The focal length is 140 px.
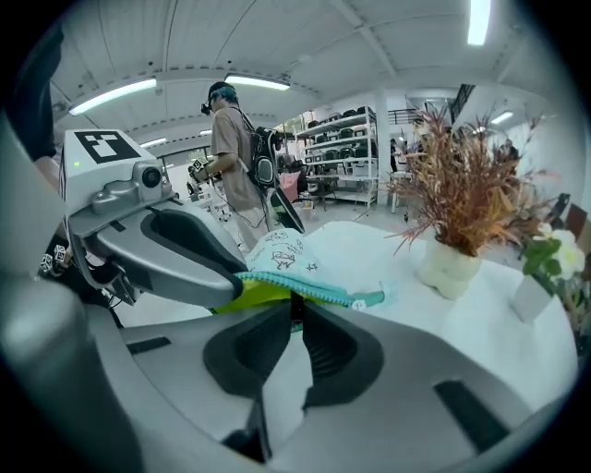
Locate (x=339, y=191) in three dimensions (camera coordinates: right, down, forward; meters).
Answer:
(1.105, -1.106, 3.471)

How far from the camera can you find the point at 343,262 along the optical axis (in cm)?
27.2

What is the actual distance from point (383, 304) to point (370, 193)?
2983 millimetres

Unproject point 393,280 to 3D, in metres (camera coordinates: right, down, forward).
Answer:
(0.166, 0.079, 0.206)

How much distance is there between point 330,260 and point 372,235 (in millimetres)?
158

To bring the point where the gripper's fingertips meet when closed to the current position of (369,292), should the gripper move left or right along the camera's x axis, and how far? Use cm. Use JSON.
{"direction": "right", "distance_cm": 12.2}

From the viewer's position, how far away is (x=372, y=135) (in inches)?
88.99

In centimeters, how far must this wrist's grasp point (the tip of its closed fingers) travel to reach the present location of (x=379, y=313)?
14.4

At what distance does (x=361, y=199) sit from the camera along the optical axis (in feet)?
9.209

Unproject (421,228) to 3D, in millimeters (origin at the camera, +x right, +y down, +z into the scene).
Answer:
(148, -7, 134)

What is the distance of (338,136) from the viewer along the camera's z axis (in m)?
2.686

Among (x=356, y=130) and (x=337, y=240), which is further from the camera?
(x=356, y=130)

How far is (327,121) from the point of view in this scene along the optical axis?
2.658 meters

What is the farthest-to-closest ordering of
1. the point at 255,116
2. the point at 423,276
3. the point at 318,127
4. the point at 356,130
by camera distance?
the point at 255,116, the point at 318,127, the point at 356,130, the point at 423,276

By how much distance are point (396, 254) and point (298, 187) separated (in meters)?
3.032

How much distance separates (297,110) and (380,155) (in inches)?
107.74

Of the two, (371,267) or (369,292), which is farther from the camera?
(371,267)

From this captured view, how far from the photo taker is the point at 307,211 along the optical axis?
241.2cm

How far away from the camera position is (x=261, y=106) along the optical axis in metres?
3.005

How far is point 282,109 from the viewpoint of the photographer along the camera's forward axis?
127.87 inches

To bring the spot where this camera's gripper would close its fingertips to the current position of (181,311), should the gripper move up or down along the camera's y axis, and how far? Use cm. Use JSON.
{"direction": "down", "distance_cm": 8.8}

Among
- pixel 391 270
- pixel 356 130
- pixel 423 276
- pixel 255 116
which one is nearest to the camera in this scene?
pixel 423 276

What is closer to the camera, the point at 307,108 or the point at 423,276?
the point at 423,276

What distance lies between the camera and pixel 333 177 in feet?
9.834

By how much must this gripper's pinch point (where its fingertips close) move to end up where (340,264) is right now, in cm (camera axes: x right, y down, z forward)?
(9.4, 0.7, 16.2)

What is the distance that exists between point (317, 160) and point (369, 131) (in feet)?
4.995

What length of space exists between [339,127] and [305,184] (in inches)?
62.10
